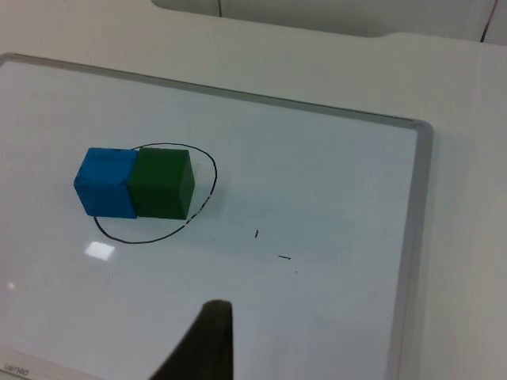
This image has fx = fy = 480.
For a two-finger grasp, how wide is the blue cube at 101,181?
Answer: Approximately 48 millimeters.
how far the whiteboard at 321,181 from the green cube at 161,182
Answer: Approximately 166 millimeters.
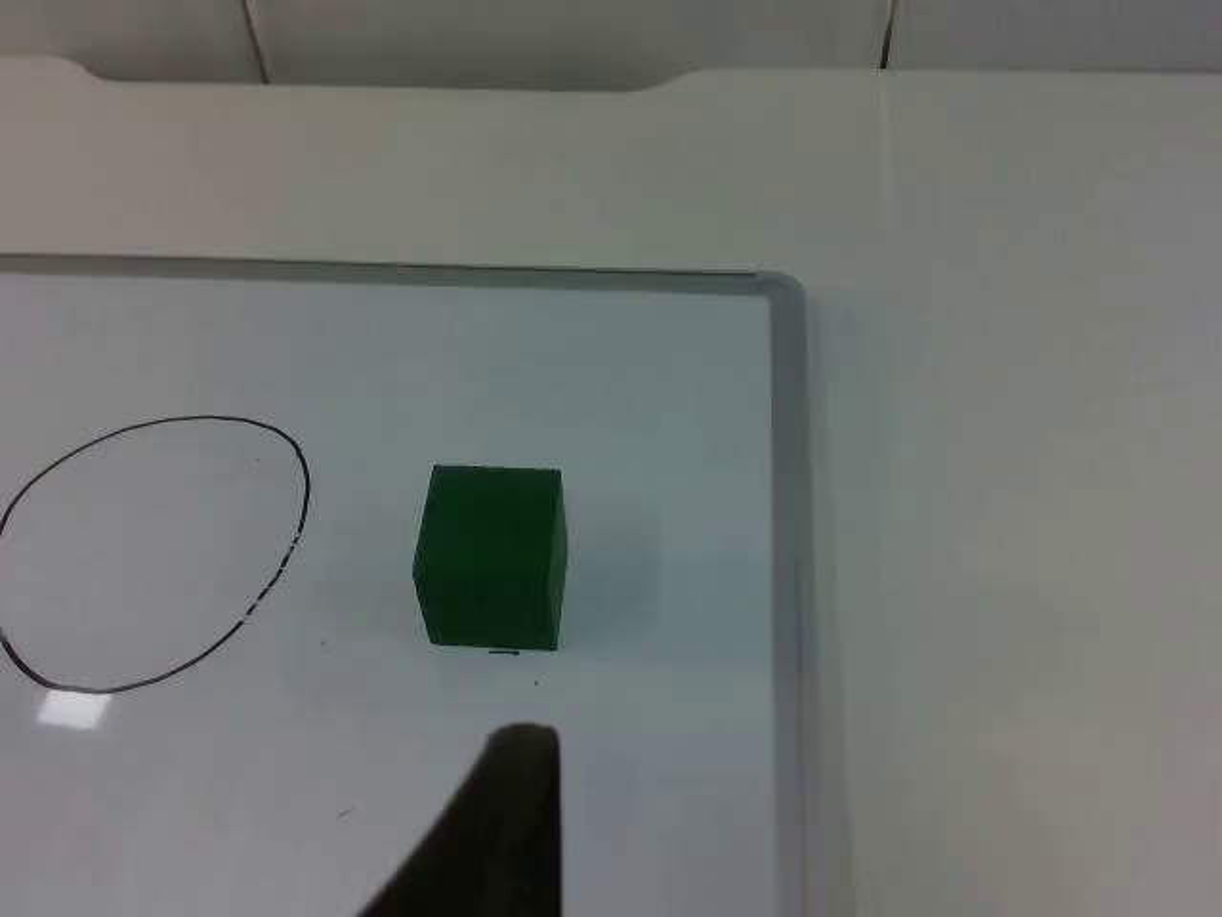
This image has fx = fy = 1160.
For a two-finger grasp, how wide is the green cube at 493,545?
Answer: Approximately 55 millimeters.
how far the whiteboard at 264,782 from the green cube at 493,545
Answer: Approximately 113 millimeters.
